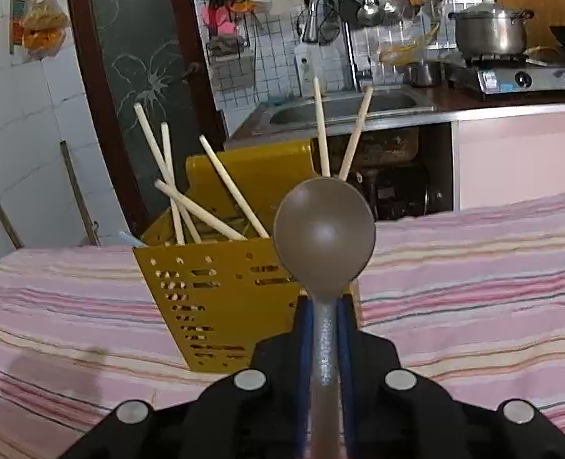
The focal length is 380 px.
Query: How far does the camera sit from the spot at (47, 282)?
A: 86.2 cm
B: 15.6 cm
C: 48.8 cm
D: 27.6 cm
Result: C
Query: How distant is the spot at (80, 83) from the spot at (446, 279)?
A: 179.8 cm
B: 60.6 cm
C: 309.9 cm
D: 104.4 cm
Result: A
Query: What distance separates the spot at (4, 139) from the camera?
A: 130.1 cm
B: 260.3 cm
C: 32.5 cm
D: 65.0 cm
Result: A
